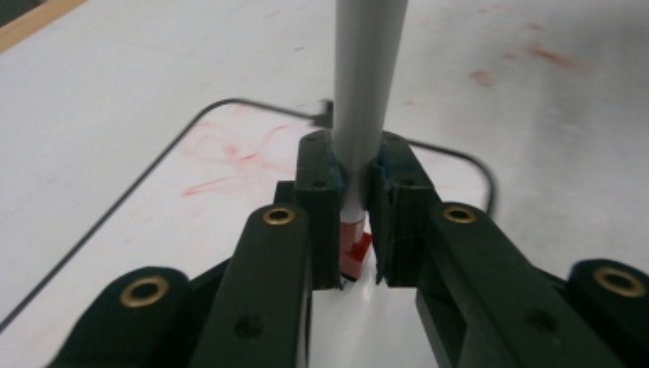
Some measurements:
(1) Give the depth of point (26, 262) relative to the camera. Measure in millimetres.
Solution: Roughly 165 mm from the viewpoint.
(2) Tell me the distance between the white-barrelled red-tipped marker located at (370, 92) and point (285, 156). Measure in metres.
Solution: Roughly 0.113 m.
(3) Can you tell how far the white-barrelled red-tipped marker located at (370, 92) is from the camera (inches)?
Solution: 3.0 in, roughly.
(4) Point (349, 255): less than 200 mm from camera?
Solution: Yes.
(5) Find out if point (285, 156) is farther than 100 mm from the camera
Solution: Yes.
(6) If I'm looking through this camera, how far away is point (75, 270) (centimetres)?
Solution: I'd estimate 15.7 cm.
